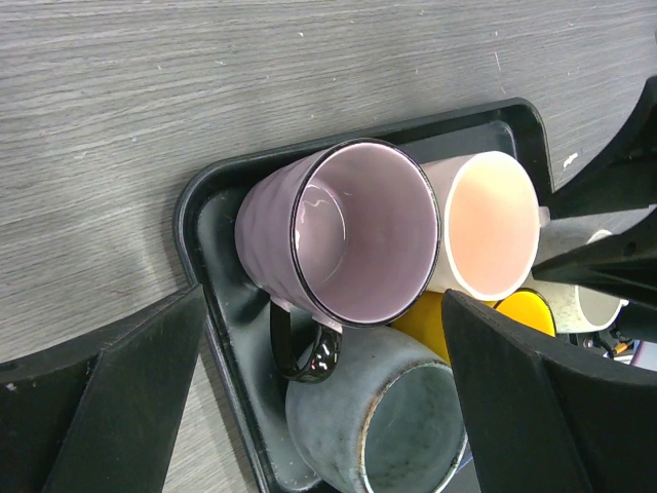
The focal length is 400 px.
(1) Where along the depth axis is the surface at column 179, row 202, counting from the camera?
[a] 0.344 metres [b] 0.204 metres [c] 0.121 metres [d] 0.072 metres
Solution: [b] 0.204 metres
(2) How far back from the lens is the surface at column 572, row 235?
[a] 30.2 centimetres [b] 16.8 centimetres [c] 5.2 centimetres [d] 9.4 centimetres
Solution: [a] 30.2 centimetres
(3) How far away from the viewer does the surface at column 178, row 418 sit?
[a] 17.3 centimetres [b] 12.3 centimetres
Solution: [b] 12.3 centimetres
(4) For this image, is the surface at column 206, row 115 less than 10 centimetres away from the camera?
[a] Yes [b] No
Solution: [b] No
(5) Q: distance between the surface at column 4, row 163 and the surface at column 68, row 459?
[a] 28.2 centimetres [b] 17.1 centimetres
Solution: [b] 17.1 centimetres
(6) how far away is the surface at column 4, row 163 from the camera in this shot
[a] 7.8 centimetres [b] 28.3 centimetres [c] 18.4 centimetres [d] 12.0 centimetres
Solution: [c] 18.4 centimetres
